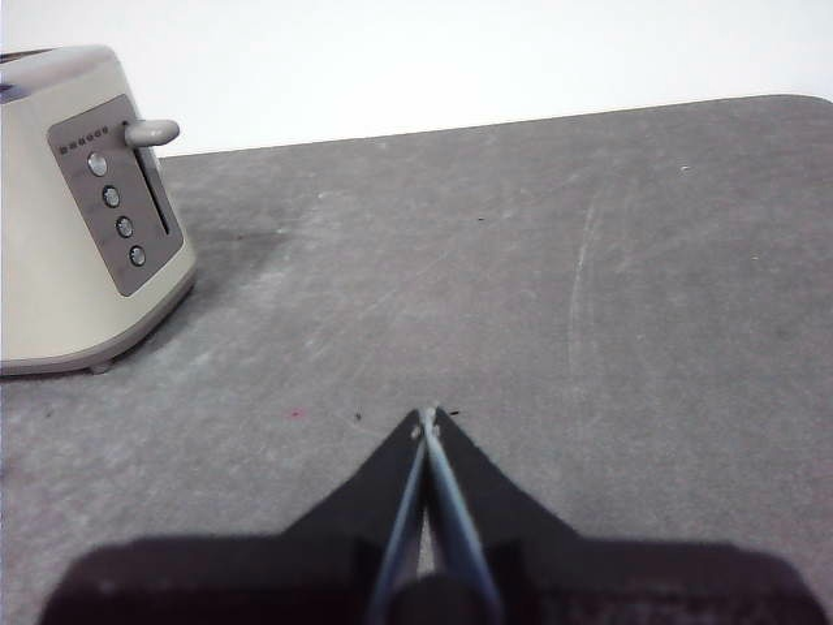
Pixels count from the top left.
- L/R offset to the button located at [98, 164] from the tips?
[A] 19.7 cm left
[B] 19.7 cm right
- A
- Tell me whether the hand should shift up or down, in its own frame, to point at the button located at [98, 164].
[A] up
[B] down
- A
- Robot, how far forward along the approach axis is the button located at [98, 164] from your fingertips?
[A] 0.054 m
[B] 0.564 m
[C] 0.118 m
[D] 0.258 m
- D
